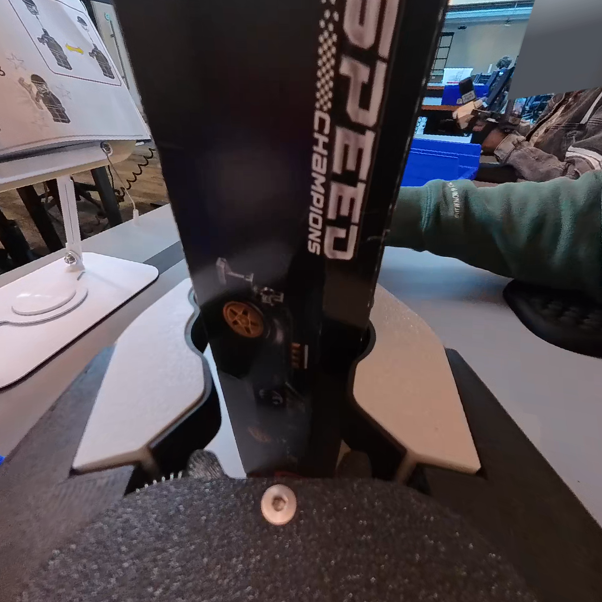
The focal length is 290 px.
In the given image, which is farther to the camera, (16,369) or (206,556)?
(16,369)

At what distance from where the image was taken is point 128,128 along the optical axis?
309mm

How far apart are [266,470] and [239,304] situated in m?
0.103

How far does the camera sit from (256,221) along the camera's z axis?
0.227 feet

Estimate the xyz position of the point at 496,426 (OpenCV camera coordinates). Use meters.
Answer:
(0.044, 0.029, 0.069)

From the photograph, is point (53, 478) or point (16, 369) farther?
point (16, 369)

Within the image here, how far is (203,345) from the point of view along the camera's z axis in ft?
0.342

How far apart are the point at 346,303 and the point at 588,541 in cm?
22.6

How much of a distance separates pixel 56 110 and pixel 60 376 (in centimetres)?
23.4

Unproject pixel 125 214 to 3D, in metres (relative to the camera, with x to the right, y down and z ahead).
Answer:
(-1.492, -0.728, 2.372)

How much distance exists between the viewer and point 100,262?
407 millimetres

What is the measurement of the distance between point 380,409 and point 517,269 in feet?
1.191

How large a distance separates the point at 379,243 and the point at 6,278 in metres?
0.516

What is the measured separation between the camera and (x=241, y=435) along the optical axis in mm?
137

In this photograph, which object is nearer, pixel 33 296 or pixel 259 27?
pixel 259 27

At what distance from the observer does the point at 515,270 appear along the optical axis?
351mm

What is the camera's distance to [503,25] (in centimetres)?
480.3

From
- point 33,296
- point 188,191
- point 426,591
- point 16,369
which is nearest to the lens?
point 426,591

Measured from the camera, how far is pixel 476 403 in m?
0.074

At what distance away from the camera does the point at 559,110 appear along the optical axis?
2.715 ft

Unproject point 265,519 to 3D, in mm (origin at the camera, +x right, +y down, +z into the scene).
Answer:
(-6, 36, 47)

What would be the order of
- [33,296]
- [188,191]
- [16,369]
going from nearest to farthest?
[188,191], [16,369], [33,296]
